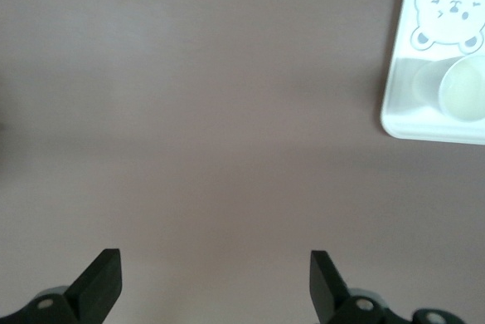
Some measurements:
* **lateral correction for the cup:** right
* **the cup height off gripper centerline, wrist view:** up 0.114 meters
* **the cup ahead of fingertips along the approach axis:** 0.225 meters
